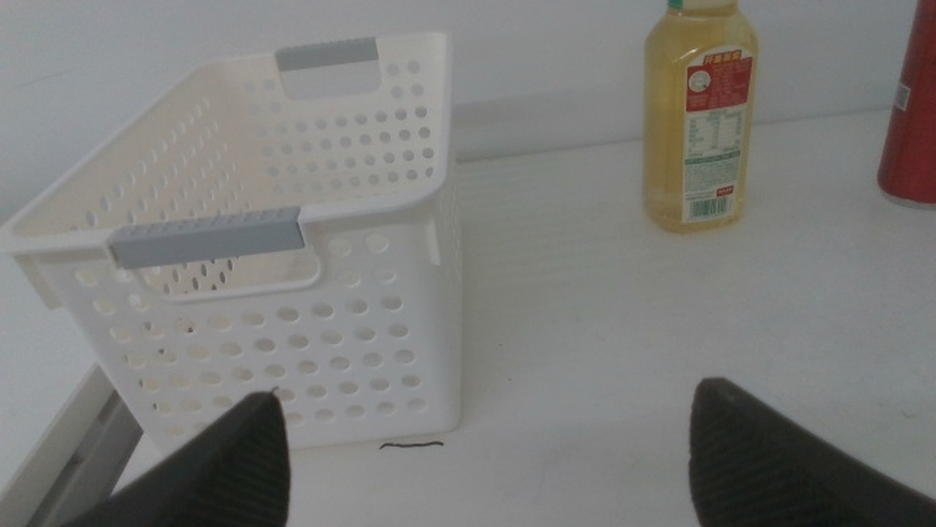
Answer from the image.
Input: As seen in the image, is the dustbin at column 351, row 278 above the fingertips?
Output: yes
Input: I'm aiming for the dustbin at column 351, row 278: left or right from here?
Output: left
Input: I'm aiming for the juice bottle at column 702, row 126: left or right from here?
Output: right
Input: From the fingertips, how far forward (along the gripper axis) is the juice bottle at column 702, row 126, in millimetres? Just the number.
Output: 309
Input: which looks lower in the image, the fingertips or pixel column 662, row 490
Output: pixel column 662, row 490
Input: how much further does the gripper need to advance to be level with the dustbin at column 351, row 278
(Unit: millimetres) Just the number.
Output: 143
